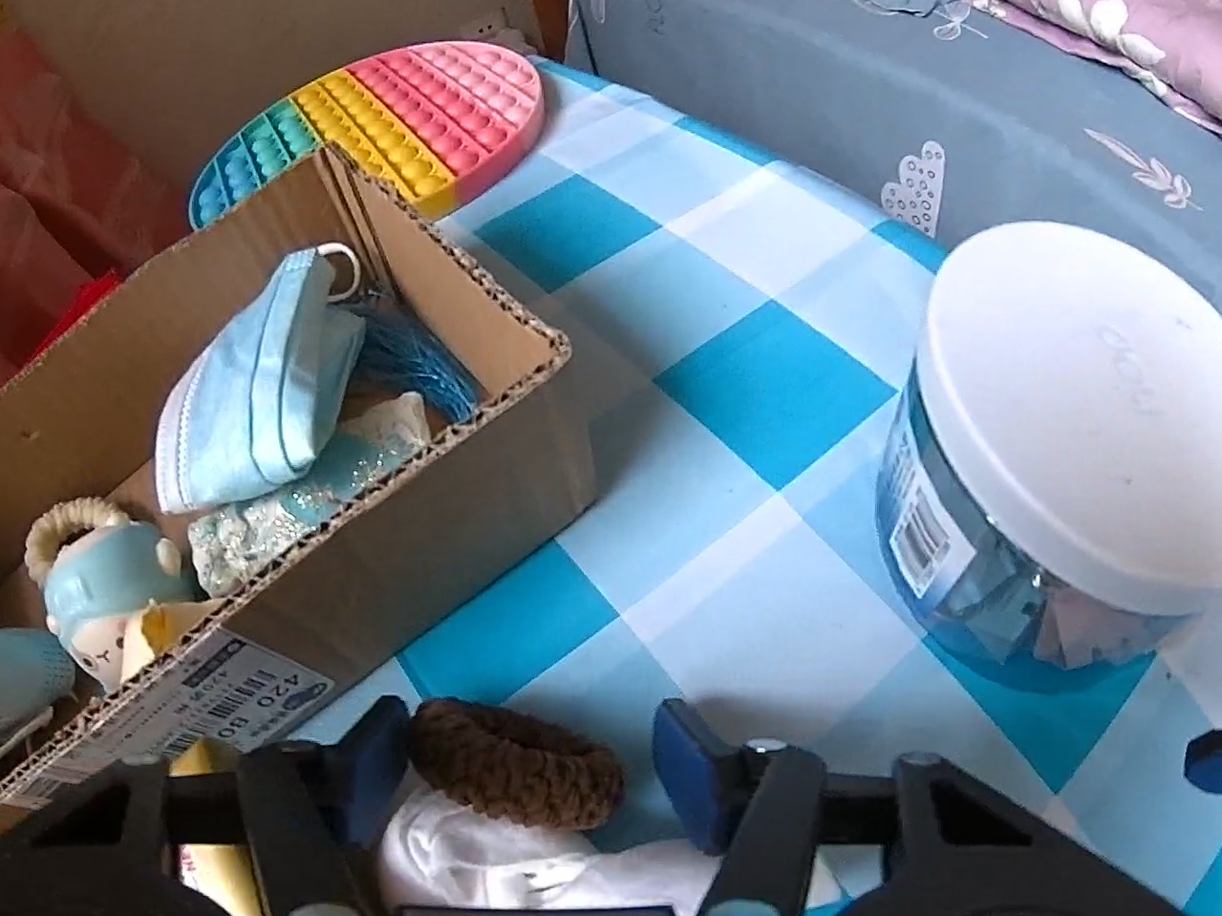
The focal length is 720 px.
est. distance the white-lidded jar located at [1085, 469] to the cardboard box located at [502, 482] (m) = 0.124
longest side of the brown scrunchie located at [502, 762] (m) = 0.044
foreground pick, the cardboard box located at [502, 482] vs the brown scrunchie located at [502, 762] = brown scrunchie
